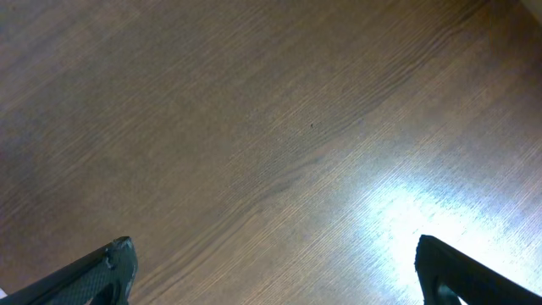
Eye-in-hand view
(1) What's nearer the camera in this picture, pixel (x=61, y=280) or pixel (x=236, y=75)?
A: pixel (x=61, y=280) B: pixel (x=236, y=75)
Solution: A
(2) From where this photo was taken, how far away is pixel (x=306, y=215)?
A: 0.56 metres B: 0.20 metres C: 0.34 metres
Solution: C
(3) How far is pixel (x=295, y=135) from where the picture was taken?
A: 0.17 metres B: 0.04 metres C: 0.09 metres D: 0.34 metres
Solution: D
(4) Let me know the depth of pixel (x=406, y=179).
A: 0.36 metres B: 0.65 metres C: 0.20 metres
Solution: A
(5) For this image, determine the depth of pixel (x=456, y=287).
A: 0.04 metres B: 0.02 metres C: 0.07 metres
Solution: C
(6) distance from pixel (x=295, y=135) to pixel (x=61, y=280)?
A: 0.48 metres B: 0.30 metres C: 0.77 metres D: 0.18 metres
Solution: B
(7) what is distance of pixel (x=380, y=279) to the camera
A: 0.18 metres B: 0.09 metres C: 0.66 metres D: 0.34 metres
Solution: D
